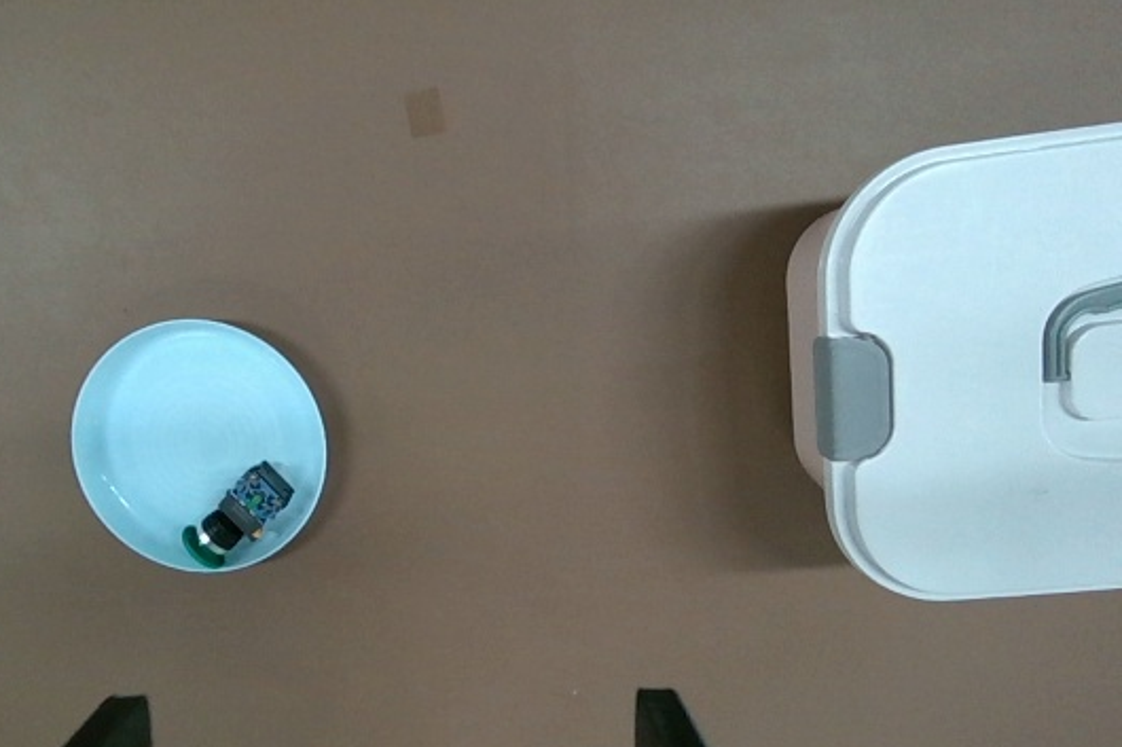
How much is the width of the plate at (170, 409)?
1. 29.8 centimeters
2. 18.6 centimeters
2
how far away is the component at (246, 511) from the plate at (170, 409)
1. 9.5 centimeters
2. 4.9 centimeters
1
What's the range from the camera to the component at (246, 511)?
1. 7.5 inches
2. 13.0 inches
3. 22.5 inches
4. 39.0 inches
3
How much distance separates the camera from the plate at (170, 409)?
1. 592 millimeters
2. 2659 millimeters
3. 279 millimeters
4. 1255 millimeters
1
